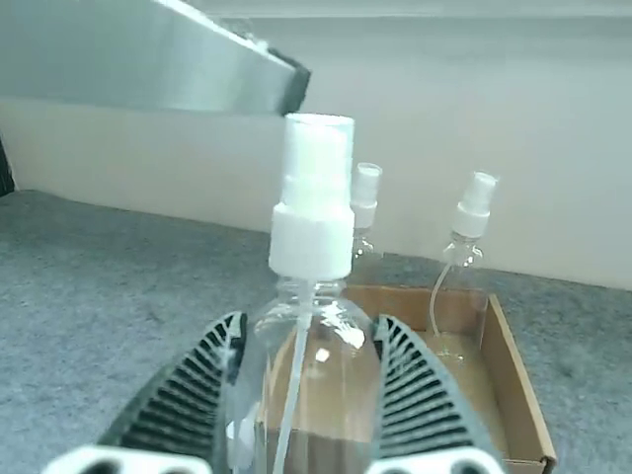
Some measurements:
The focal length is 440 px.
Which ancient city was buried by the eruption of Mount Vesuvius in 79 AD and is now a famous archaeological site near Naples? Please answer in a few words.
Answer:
Pompeii
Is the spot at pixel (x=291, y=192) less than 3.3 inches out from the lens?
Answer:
No.
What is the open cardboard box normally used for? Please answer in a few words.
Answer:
Holding or storing items
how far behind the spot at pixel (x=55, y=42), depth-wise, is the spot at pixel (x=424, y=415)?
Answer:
Looks like 0.9 inches.
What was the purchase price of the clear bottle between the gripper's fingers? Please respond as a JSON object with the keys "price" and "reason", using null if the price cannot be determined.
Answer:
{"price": null, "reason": "The purchase price cannot be determined from the photo."}
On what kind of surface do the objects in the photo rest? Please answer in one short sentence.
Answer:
The objects rest on a grey, felt-like surface in front of a pale wall.
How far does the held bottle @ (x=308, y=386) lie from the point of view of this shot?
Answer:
It's about 4.3 inches away.
